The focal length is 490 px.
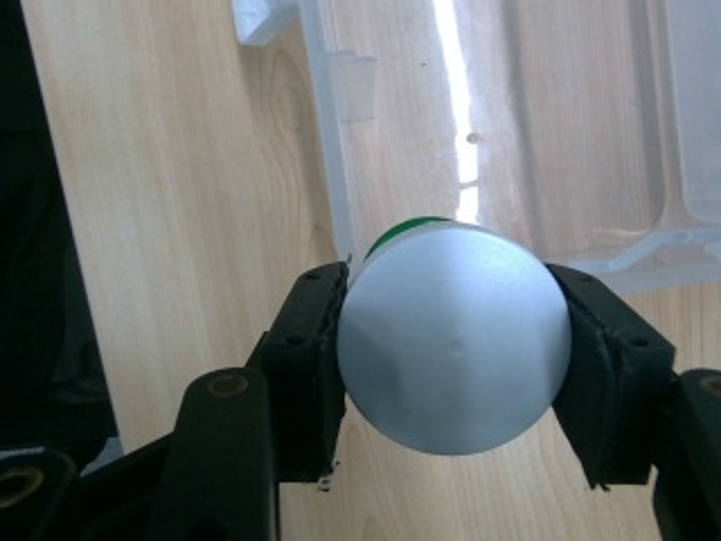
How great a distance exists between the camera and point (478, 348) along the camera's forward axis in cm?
8.1

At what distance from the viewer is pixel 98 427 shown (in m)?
0.45

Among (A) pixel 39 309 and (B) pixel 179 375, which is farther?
(A) pixel 39 309

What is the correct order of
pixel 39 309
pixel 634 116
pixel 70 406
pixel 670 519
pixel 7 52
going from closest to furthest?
pixel 670 519
pixel 634 116
pixel 7 52
pixel 39 309
pixel 70 406

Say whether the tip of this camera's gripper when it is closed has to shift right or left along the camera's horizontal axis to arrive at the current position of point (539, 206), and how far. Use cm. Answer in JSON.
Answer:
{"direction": "right", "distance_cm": 8.5}

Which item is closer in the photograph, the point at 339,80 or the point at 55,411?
the point at 339,80

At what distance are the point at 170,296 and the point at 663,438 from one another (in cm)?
26.6

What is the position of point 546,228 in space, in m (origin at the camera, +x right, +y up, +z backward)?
(0.107, 0.024, -0.274)

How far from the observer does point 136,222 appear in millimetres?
283

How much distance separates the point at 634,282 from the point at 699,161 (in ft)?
0.47

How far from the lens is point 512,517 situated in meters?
0.29

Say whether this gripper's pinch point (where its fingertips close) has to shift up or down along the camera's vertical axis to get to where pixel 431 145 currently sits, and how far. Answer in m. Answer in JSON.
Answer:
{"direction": "up", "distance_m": 0.077}

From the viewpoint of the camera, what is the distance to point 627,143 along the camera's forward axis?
268mm

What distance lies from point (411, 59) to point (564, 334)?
0.23 metres

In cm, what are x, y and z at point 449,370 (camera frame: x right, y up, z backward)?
(1.5, -1.7, -8.2)

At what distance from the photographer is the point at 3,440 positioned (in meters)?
0.43

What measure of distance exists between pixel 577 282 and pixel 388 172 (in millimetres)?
195

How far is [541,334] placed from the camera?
8.1 centimetres

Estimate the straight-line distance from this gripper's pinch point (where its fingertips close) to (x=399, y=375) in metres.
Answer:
0.03

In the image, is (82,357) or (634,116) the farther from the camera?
(82,357)

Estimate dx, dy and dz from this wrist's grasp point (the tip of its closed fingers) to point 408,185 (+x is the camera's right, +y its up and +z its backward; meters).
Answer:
(0.010, 0.054, -0.163)

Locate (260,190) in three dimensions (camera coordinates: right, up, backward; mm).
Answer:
(-55, 45, -279)

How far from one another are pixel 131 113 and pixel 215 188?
0.06m

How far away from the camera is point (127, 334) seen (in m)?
0.29

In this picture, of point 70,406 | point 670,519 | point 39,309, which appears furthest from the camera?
point 70,406

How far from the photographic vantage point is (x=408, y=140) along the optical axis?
0.27 metres

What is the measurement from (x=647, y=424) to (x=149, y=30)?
29.9 cm
